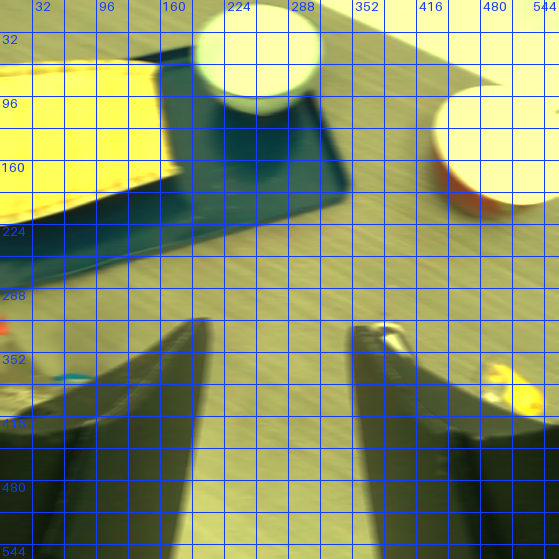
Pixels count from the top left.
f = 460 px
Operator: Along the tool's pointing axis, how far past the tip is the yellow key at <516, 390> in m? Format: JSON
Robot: {"result_m": 0.081}
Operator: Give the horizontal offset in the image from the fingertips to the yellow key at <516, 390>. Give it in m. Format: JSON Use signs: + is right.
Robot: {"right_m": 0.185}
